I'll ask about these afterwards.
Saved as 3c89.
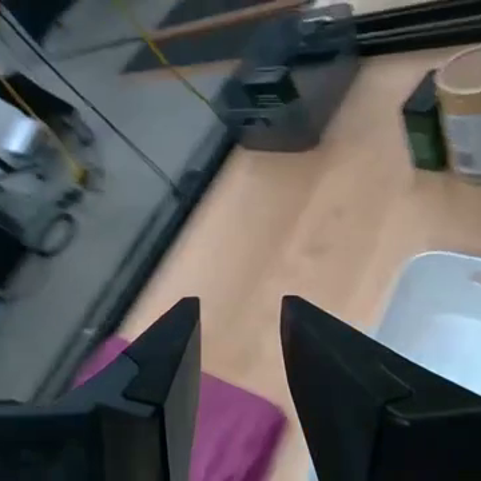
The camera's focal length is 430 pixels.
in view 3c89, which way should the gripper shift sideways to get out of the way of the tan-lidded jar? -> Left.
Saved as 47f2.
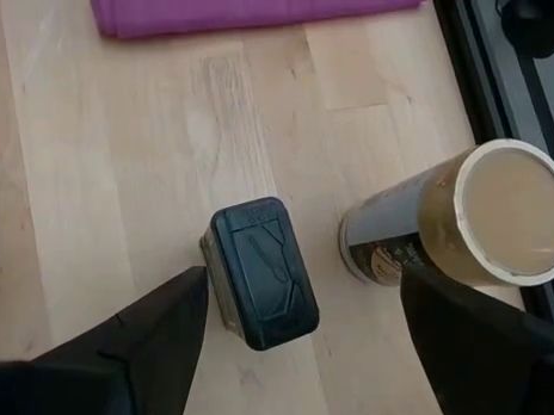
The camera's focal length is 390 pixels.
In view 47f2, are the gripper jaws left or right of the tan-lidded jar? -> Left.
